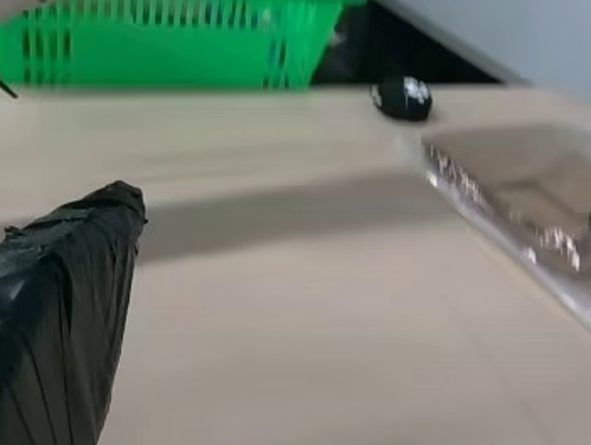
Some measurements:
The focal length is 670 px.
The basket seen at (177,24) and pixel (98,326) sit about 59.0 cm from each other.
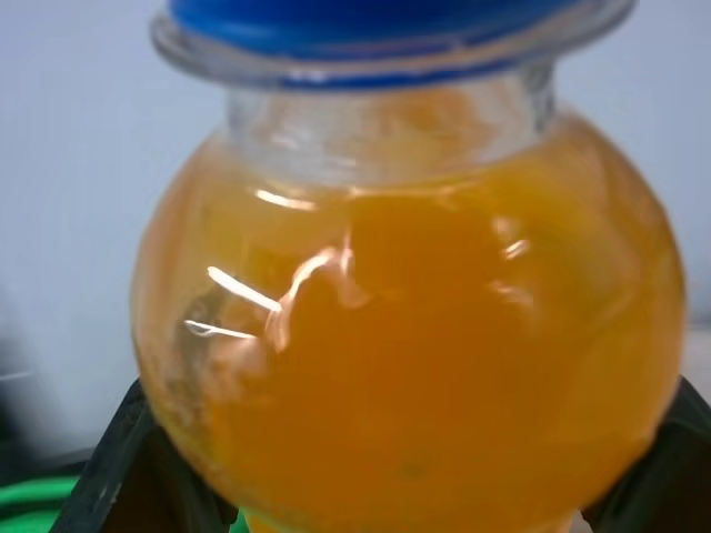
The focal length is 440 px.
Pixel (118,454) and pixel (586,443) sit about 7.9 cm from each other.
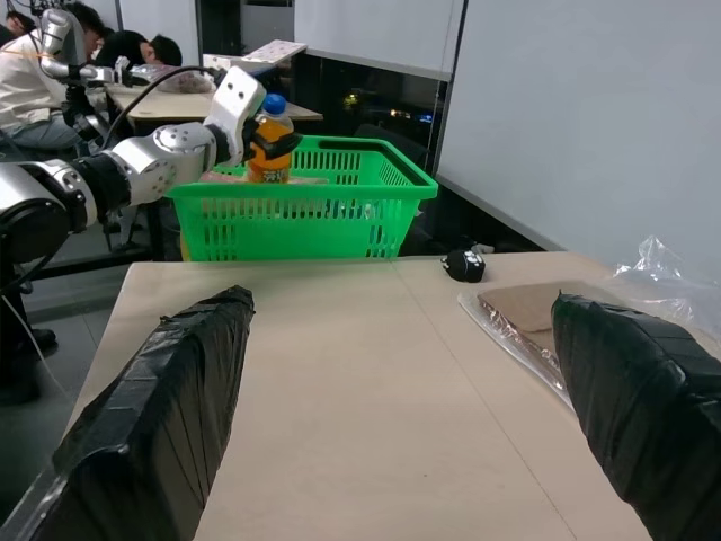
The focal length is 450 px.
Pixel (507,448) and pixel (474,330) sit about 17.4 cm from each other.
